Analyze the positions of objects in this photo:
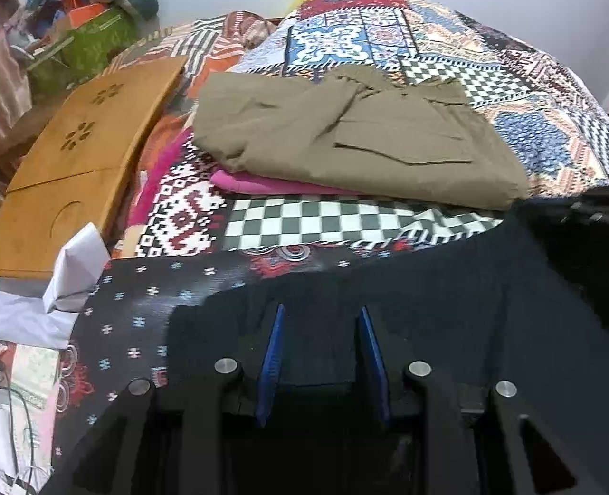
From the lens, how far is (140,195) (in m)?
0.239

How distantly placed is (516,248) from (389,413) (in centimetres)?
16.6

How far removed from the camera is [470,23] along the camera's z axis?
0.446 metres

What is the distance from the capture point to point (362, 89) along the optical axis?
263 mm

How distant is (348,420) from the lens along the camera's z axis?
0.111 metres

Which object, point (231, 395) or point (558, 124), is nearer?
point (231, 395)

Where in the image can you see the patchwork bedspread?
[534, 75]

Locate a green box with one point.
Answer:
(92,43)

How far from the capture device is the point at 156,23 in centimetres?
100.9

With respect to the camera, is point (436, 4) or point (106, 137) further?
point (436, 4)

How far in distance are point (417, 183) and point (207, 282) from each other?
0.537ft

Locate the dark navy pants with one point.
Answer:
[440, 294]

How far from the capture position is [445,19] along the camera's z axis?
423mm

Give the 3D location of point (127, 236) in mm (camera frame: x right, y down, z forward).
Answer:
(-150, -9, 215)

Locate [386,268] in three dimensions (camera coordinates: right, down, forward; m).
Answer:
(0.044, 0.011, 0.152)

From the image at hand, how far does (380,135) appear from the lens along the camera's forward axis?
22.5 cm

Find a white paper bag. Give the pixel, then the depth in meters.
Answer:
(73, 266), 0.222 meters

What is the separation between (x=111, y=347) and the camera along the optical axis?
0.405ft

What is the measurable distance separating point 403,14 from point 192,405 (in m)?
0.625

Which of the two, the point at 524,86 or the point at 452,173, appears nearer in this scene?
the point at 452,173

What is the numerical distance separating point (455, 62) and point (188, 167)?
0.445 metres
